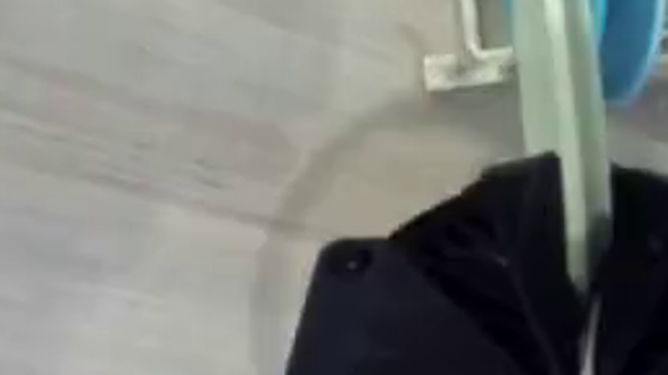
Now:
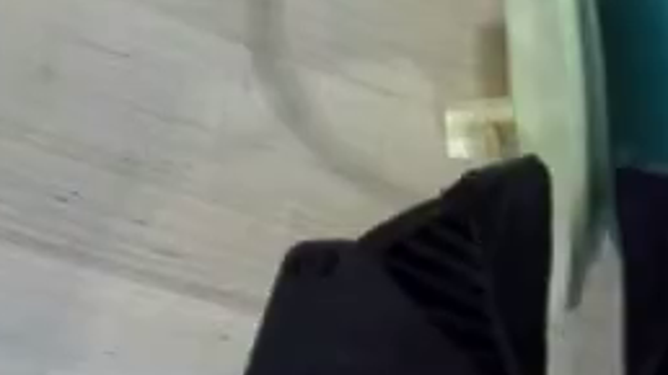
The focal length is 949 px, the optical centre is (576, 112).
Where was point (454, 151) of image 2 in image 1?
[431, 86]
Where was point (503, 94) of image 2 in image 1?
[461, 51]
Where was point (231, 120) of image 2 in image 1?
[271, 81]
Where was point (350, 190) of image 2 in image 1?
[356, 130]
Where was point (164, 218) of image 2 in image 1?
[219, 158]
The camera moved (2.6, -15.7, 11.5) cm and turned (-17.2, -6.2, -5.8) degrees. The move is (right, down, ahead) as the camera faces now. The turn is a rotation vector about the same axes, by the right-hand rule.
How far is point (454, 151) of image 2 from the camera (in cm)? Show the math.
Same point in image 1: (431, 86)
Lens distortion: small
Without the rotation = (431, 86) rotated by (17.2, 6.2, 5.8) degrees = (549, -219)
Shift in y = -219 - 151 = -370 px
Pixels from centre = -219 - 112 = -331 px
Depth = (focal length · move down - pixels from centre · move ahead) / shift = (949 · (-15.7) - (-331) · 11.5) / (-370) = (-14899.3 - (-3806.5)) / (-370) = -11092.8 / (-370) = 30.0 cm
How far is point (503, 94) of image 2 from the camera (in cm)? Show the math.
Same point in image 1: (461, 51)
Lens distortion: small
Without the rotation = (461, 51) rotated by (17.2, 6.2, 5.8) degrees = (583, -255)
Shift in y = -255 - 94 = -349 px
Pixels from centre = -255 - 112 = -367 px
Depth = (focal length · move down - pixels from centre · move ahead) / shift = (949 · (-15.7) - (-367) · 11.5) / (-349) = (-14899.3 - (-4220.5)) / (-349) = -10678.8 / (-349) = 30.6 cm
